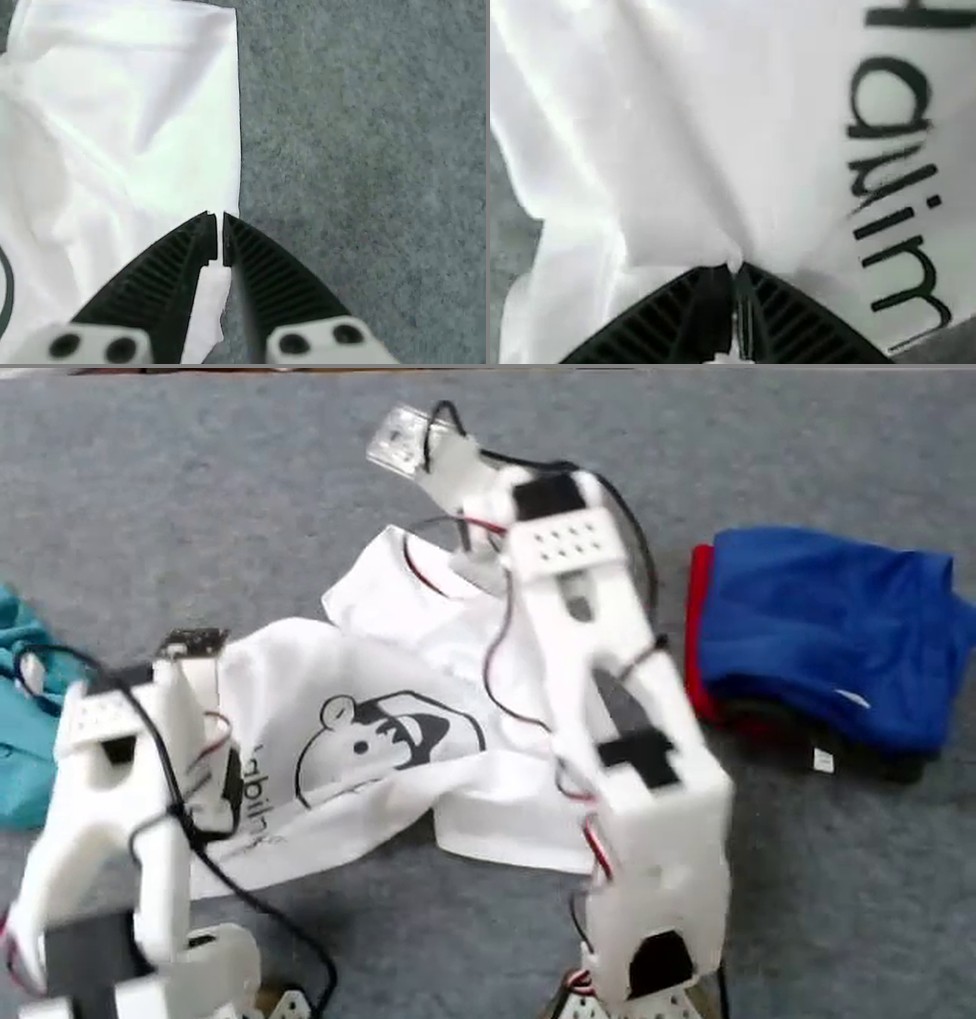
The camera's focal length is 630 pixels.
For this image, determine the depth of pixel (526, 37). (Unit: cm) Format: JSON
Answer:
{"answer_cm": 11.1}
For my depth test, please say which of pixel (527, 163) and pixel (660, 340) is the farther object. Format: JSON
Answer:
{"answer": "pixel (527, 163)"}
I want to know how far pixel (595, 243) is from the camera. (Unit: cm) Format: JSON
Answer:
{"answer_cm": 13.7}
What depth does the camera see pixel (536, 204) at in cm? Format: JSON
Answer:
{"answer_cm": 13.4}
